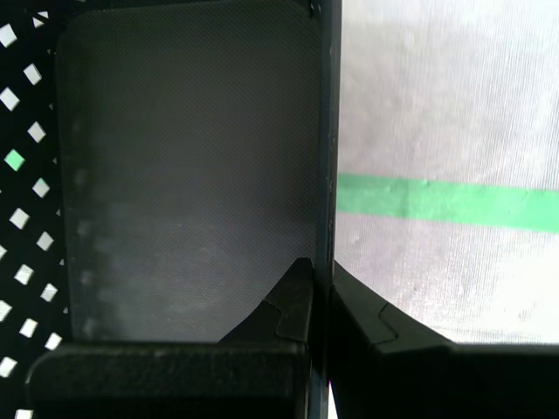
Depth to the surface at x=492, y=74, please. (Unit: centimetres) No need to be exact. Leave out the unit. 15
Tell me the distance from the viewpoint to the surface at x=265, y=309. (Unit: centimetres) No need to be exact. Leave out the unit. 7
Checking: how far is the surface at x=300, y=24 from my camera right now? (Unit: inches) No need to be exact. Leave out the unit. 6
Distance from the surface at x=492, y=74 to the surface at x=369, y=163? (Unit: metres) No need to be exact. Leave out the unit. 0.07
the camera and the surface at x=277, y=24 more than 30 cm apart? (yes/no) no
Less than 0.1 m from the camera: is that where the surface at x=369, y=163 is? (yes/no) no
